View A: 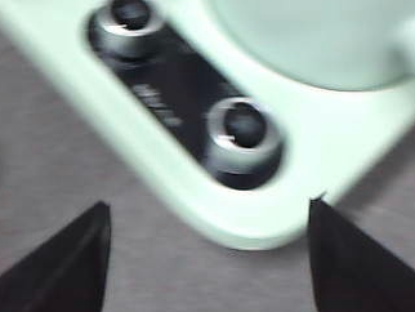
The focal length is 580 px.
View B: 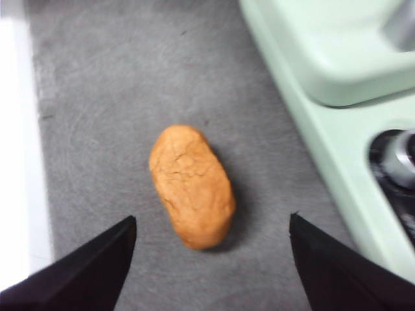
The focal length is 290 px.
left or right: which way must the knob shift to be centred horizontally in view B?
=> left
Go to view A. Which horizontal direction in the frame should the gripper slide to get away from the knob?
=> right
